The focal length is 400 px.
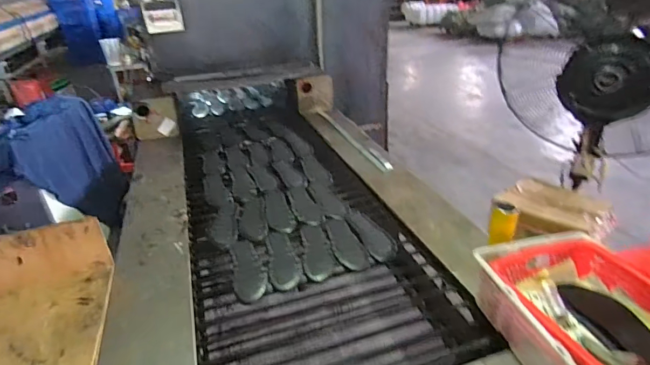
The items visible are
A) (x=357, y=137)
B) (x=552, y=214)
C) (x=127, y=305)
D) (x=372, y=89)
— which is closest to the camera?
(x=127, y=305)

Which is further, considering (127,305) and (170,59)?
(170,59)

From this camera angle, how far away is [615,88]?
133.5 cm

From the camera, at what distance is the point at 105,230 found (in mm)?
1971

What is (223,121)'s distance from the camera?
2.461 m

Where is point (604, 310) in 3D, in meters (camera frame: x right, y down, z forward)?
(0.706, 0.324, 1.012)

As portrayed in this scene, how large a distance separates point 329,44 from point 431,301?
5.791 ft

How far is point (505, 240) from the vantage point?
3.602 feet

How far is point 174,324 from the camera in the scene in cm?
108.9

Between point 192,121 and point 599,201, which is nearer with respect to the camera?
point 599,201

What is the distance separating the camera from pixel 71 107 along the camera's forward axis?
1.804m

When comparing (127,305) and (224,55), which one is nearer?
(127,305)

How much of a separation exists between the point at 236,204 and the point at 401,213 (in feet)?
2.157

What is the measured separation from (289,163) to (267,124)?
0.538m

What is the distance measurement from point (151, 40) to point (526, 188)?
6.988 ft

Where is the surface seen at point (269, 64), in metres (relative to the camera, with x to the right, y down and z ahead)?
(-0.368, -0.775, 2.589)

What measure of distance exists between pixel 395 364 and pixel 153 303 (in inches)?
41.72

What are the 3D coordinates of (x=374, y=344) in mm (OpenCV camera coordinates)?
(217, 719, 1754)

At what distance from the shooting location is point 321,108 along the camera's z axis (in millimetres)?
2382

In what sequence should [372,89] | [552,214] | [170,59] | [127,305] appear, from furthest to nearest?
[372,89], [170,59], [552,214], [127,305]

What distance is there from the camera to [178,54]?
7.903 ft

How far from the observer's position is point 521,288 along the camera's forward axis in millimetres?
1056

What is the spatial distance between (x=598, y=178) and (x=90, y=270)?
6.150 feet
